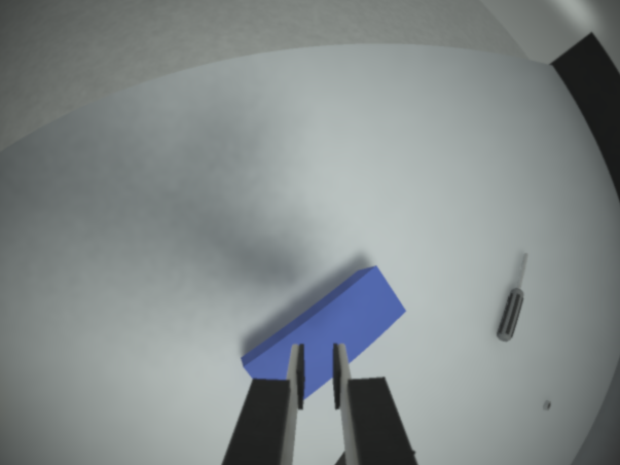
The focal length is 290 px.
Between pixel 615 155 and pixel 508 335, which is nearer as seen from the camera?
pixel 508 335

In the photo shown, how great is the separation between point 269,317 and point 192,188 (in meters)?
0.130

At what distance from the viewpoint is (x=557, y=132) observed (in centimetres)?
52.0

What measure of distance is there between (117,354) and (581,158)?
1.065 meters

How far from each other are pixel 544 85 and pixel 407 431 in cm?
95.8

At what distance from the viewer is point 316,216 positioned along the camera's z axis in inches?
10.41

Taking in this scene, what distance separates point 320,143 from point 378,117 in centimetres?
9.1

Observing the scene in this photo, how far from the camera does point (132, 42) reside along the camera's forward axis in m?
1.111

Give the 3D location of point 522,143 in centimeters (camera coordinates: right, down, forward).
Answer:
(40.5, -16.8, 42.4)

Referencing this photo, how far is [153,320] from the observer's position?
0.665ft

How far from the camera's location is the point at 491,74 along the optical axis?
18.09 inches

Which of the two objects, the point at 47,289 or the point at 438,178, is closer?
the point at 47,289

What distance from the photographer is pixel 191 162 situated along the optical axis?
24.2cm

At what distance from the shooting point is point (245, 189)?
0.251 metres

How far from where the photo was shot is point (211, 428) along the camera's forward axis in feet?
0.632

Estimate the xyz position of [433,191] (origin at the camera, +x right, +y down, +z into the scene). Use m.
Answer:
(0.145, -0.048, 0.315)

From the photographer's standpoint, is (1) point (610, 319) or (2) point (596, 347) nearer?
(2) point (596, 347)
